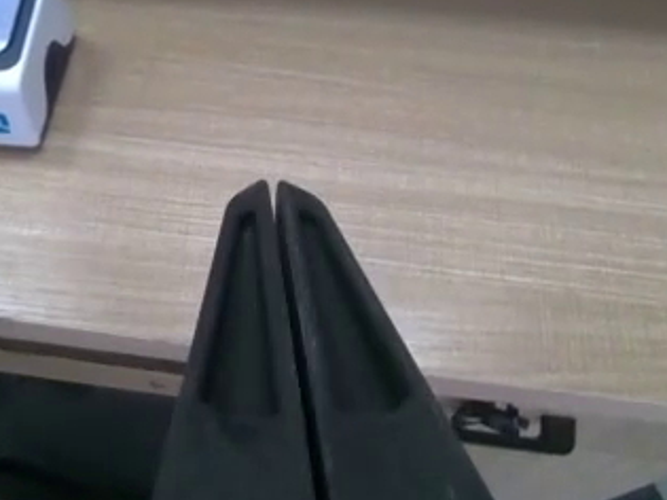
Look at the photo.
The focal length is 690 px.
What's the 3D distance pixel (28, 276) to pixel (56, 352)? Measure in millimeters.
72 millimeters
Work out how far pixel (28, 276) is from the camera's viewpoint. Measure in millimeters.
378 millimeters
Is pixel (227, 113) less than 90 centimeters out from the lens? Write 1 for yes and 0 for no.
1
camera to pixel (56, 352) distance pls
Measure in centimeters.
42.9 centimeters
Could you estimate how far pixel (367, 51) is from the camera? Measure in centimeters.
48.9 centimeters
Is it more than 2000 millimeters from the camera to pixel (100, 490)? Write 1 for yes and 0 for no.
0
